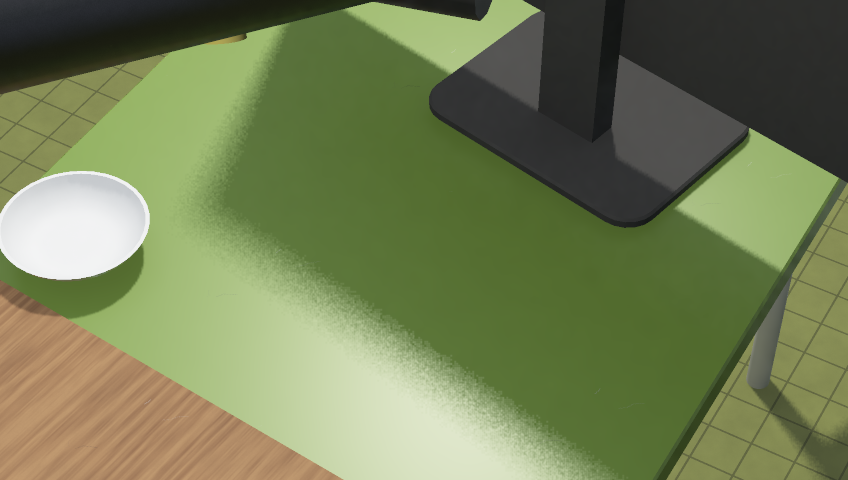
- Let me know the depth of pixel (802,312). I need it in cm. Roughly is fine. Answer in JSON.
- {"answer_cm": 243}
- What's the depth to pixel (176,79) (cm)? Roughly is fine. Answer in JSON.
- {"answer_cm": 158}
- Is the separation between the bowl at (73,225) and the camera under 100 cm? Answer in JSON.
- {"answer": false}
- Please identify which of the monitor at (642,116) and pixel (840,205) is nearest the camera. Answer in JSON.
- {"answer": "monitor at (642,116)"}
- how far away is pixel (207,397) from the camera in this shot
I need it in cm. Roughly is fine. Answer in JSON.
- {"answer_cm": 135}
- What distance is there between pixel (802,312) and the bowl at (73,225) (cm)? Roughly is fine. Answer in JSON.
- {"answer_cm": 123}
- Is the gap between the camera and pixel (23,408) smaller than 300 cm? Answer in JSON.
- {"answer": true}
